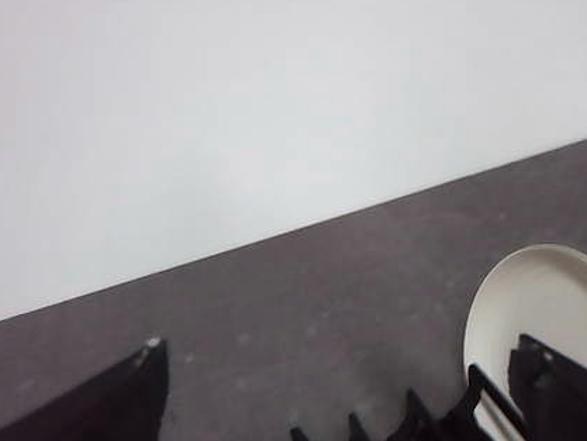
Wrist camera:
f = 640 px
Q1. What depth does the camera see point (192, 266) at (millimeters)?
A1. 910 mm

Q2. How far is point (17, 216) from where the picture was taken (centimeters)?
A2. 83.2 cm

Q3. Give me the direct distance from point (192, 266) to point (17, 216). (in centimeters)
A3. 22.8 cm

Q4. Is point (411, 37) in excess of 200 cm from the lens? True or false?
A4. false

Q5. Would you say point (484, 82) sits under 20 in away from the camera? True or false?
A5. false

